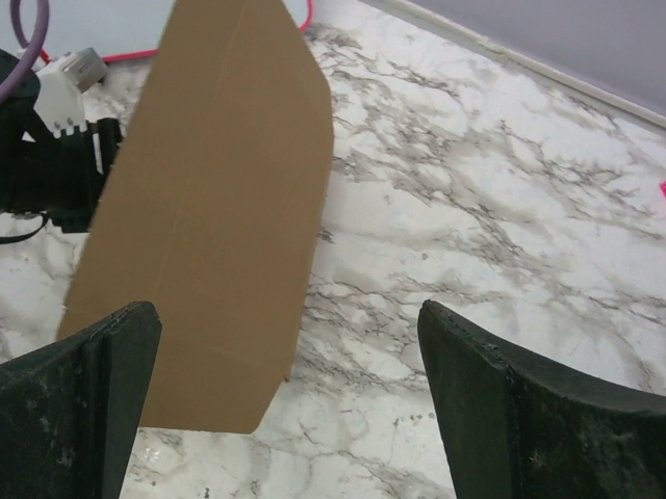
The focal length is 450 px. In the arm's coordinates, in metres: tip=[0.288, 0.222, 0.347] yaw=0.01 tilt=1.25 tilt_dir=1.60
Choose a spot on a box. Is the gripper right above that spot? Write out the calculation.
Box: pixel (200, 246)
Going straight down, the gripper lands at: (312, 390)
Gap right in the image ≈ -0.066 m
Gap up in the image ≈ 0.074 m
Image right, in the arm's axes = (cos(yaw), sin(yaw)) = (cos(0.01), sin(0.01)) = (1.000, 0.010)
Image up, in the arm's axes = (-sin(yaw), cos(yaw)) = (-0.010, 1.000)
Move = gap right * image right + gap up * image up = -0.066 * (1.000, 0.010) + 0.074 * (-0.010, 1.000) = (-0.067, 0.073) m
Goal = tip + move = (0.288, 0.222) + (-0.067, 0.073) = (0.221, 0.295) m
Distance to move = sqrt((-0.067)^2 + 0.073^2) = 0.099 m
Lined up (within 0.02 m)? 0.099 >= 0.02, so no
